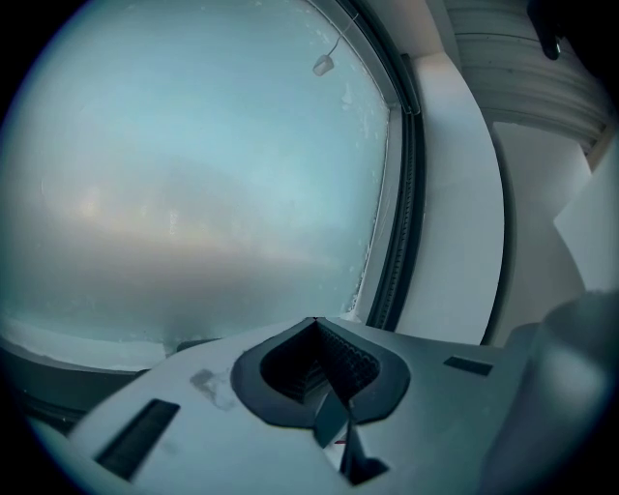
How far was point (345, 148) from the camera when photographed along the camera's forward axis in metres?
0.245

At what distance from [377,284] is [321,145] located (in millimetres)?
341

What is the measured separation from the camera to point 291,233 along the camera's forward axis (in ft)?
0.635

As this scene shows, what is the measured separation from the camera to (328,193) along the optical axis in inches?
9.15

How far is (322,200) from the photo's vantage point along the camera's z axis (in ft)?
0.739

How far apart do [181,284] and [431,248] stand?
530 millimetres

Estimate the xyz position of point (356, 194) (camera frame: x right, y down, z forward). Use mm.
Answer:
(96, -112, 295)

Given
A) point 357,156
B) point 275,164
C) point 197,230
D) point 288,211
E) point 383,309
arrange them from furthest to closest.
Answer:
point 383,309 > point 357,156 > point 288,211 > point 275,164 > point 197,230

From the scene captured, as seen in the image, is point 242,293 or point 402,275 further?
point 402,275

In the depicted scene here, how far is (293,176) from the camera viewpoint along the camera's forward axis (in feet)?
0.589

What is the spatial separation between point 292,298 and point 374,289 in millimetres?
249

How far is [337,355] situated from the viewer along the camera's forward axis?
3.11 inches

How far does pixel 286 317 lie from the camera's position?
20.9 centimetres

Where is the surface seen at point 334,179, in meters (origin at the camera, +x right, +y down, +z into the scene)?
(0.040, -0.117, 0.237)

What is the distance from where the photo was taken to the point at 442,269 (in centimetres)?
32.6

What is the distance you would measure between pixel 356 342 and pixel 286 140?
215mm

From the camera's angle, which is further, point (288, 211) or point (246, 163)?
point (288, 211)

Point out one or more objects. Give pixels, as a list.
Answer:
- glass [194,175]
